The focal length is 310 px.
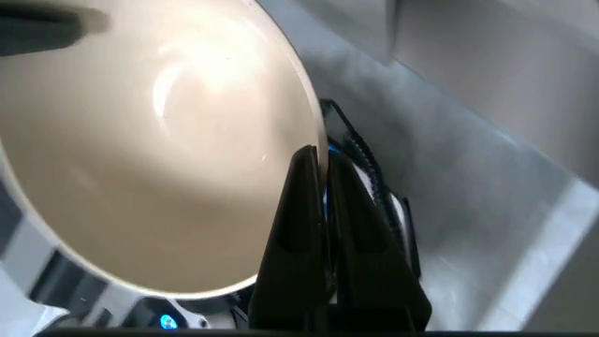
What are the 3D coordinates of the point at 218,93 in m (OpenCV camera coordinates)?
(-0.046, -0.043, 0.178)

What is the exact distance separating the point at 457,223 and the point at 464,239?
34 mm

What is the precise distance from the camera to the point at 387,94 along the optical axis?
62.8 centimetres

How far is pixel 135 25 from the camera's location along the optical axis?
0.518 feet

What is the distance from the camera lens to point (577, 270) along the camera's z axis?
0.458 metres

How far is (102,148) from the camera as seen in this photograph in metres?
0.183

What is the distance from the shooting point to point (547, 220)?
0.549 meters

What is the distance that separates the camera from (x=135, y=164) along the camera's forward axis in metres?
0.191

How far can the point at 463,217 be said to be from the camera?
595 mm

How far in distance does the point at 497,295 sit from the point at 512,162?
0.840ft

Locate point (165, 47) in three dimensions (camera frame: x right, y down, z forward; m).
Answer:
(-0.073, -0.066, 0.168)

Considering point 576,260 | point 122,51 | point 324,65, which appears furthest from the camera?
point 324,65

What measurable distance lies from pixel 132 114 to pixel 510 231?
64.6 cm

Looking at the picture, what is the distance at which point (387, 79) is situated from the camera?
626 mm

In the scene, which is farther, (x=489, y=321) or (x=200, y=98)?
(x=489, y=321)

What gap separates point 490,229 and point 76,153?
650 mm

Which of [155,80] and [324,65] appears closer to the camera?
[155,80]

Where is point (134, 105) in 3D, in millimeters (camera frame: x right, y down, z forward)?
(-99, -38, 185)

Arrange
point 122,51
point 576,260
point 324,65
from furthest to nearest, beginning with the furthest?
point 324,65, point 576,260, point 122,51

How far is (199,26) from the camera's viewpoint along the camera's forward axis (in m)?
0.154

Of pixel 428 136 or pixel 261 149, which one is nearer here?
pixel 261 149

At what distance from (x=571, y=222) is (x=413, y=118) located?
0.326 meters

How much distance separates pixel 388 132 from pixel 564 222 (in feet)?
1.128
